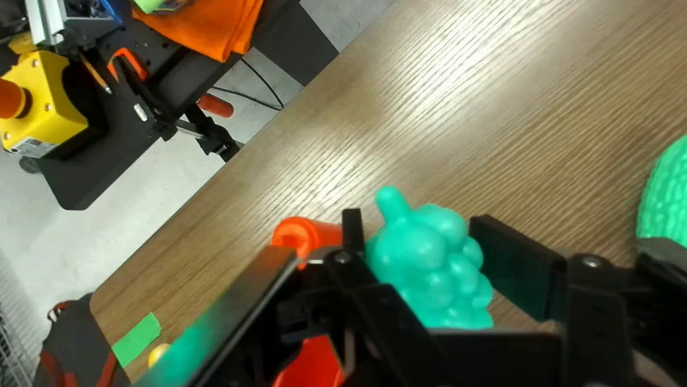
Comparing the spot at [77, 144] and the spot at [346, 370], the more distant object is the spot at [77, 144].
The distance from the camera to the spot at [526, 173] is 33.5 cm.
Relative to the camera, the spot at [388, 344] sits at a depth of 8.3 cm.
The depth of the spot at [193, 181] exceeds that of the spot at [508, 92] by 92.1 cm.
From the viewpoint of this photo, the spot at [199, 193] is 41.1 cm away.
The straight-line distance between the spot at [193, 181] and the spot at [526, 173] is 109.8 cm.
